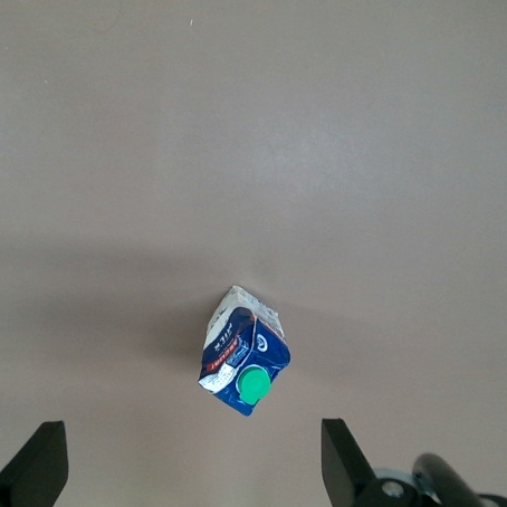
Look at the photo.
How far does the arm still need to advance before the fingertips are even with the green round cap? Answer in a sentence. The approach depth from the fingertips to the green round cap is about 0.248 metres.
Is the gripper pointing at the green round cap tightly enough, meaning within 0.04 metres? no
